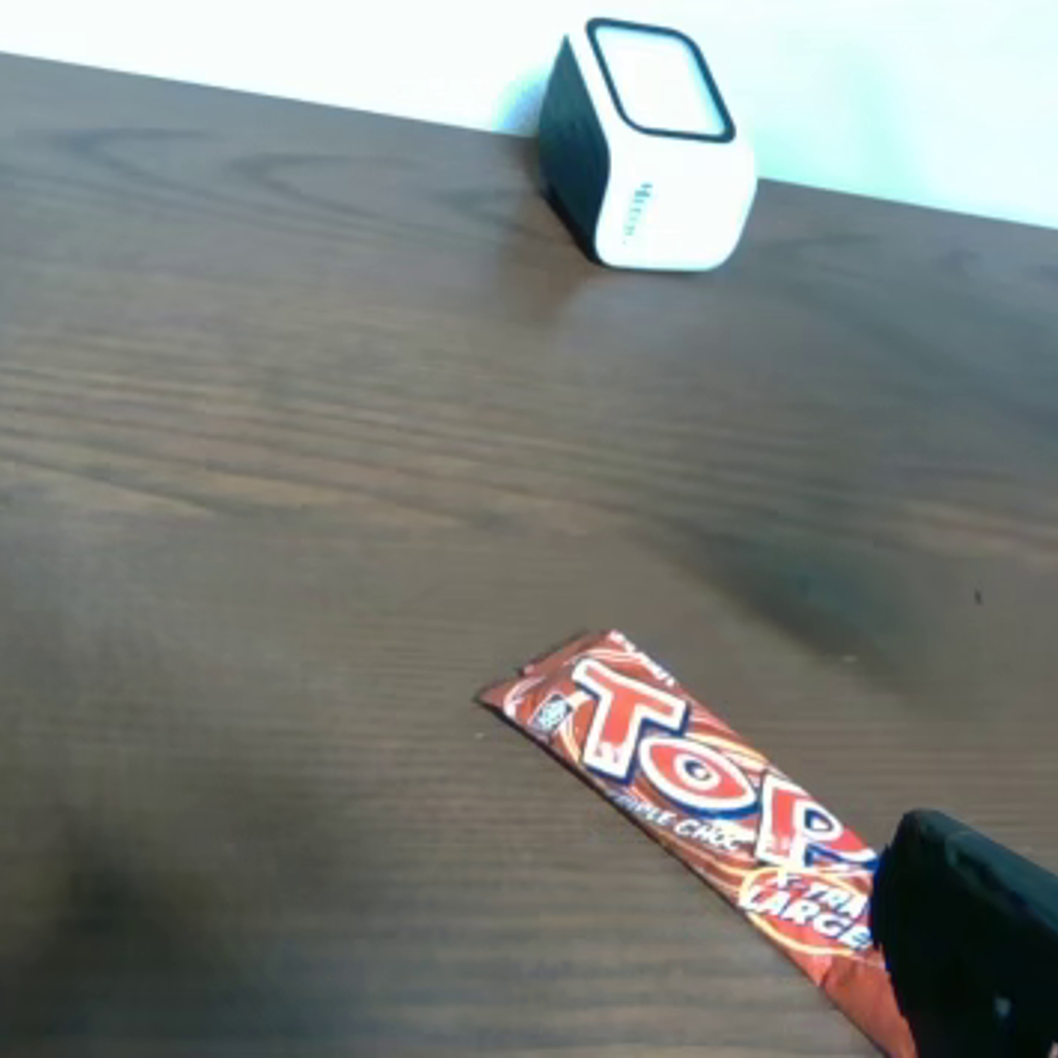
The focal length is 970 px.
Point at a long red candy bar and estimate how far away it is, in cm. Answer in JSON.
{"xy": [591, 698], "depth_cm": 28.4}
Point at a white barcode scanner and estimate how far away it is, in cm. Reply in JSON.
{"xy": [645, 147], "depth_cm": 46.4}
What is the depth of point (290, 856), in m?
0.242
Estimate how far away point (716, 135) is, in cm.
48.7
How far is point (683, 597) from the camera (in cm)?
34.0
